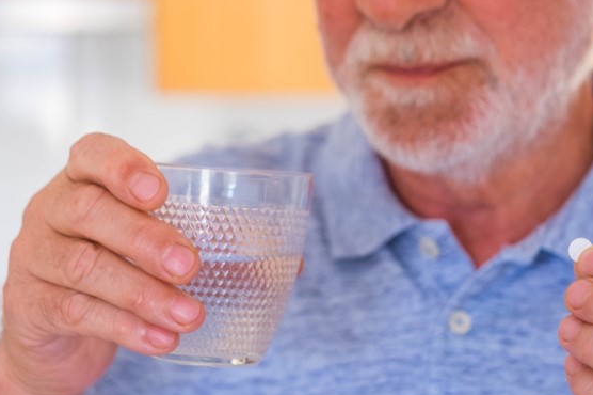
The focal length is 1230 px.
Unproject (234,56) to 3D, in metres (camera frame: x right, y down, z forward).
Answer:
(-0.12, -0.27, 2.36)

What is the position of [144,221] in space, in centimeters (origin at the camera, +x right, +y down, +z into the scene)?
(-11, 2, 86)

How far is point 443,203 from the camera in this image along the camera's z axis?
124 centimetres

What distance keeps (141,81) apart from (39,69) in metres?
0.22

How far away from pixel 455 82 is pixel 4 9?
1624mm

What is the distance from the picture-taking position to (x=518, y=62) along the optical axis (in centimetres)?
114

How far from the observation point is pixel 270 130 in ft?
8.74

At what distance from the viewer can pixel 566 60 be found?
118 centimetres

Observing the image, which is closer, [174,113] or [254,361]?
[254,361]

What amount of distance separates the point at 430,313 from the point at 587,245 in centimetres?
31

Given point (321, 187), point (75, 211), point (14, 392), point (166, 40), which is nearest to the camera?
point (75, 211)

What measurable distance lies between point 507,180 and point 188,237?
1.50 ft

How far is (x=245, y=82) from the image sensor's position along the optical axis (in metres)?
2.36

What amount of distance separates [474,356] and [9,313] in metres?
0.40

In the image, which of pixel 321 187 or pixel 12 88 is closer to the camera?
pixel 321 187

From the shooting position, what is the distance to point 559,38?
3.84 ft

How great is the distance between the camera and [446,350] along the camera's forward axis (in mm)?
1104

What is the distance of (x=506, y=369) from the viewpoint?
110 cm

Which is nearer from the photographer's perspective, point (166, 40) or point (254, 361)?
point (254, 361)

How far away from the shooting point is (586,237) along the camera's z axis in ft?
3.77

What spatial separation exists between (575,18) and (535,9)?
6 centimetres

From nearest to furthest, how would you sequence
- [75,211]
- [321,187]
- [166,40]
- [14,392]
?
1. [75,211]
2. [14,392]
3. [321,187]
4. [166,40]

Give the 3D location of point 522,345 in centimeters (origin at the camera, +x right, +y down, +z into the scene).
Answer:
(20, 13, 111)
